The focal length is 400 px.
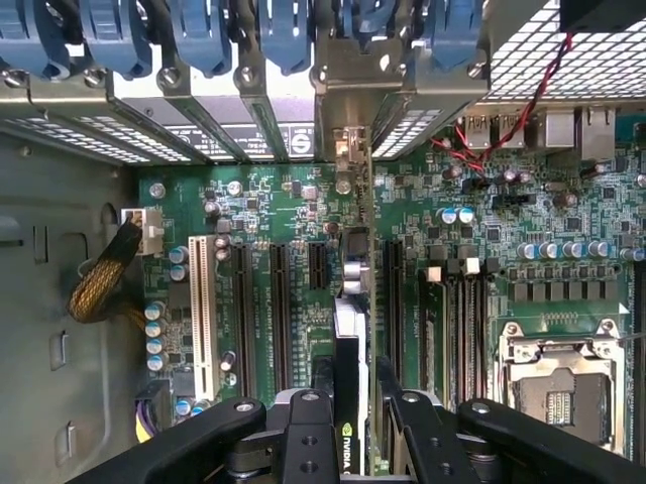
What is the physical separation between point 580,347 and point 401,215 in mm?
127

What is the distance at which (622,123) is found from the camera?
0.211m

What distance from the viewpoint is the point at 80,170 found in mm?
172

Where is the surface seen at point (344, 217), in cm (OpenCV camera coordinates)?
(1.1, -1.6, 21.6)

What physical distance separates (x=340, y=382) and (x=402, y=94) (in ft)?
0.342

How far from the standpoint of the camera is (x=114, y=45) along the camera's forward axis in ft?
0.299

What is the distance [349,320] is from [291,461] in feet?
0.248

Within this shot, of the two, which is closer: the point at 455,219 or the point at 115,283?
the point at 115,283

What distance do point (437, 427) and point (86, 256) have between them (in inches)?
6.32

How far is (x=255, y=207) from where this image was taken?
21.3 centimetres

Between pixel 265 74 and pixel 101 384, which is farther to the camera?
pixel 101 384

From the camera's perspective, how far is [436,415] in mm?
104

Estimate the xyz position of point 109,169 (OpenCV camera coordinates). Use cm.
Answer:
(-10.6, -3.8, 19.5)

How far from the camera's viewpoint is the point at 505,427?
97 millimetres

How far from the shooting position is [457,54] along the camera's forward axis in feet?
0.319

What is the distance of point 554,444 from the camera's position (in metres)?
0.089

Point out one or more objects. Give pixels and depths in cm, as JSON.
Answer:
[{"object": "gpu", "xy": [352, 334], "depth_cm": 14.6}, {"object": "processor socket", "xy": [560, 378], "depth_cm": 22.2}]
